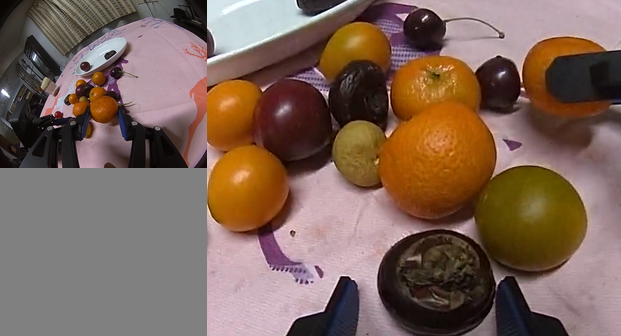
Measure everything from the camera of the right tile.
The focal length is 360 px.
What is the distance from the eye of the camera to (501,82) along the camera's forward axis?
0.17 metres

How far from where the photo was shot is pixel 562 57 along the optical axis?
12.8cm

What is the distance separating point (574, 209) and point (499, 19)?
0.19 meters

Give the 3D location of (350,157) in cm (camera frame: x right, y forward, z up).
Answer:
(-2.6, 14.6, 0.5)

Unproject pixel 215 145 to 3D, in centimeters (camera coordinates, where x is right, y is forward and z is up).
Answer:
(-10.2, 16.6, 1.3)

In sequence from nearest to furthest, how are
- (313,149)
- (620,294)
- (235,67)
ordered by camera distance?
(620,294) → (313,149) → (235,67)

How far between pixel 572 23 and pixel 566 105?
15.4 centimetres

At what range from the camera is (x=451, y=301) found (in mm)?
103

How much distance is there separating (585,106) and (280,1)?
0.931 ft

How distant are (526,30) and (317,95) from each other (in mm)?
166

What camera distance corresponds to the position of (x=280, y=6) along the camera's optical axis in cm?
28.8

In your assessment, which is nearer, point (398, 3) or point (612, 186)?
point (612, 186)

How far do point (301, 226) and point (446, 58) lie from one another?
0.10 m

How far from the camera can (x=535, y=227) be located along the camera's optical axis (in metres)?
0.11

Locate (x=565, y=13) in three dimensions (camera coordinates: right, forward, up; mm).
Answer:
(124, 260, 131)

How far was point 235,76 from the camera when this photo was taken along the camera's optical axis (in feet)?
0.65

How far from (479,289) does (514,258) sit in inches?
0.65

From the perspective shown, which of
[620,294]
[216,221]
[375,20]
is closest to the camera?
[620,294]

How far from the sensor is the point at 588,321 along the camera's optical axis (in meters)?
0.11

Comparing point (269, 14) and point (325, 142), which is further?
point (269, 14)

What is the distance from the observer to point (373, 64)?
16.7 centimetres

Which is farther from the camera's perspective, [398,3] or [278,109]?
[398,3]

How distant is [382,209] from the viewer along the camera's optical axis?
0.490 feet
